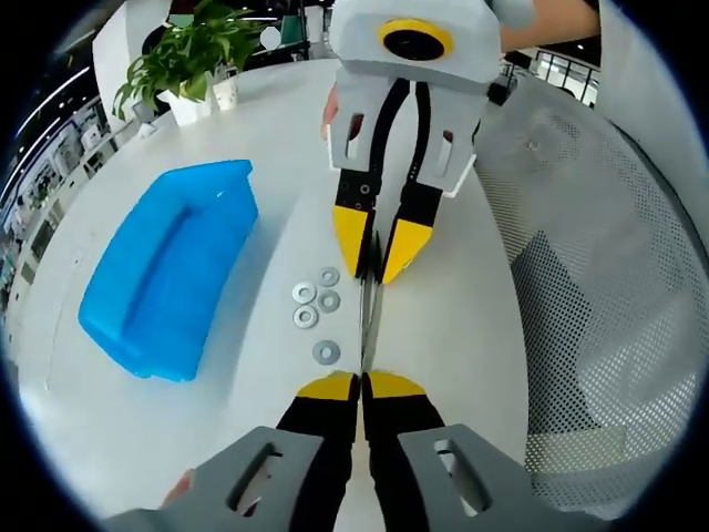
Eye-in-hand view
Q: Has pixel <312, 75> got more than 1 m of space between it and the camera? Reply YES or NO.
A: NO
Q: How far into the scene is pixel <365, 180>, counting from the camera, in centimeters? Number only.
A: 12.2
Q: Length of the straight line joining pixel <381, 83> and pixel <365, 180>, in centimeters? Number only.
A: 5.7
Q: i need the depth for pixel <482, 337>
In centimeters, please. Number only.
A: 13.4
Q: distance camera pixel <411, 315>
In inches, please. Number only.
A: 5.7
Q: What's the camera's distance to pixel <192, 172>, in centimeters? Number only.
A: 16.4
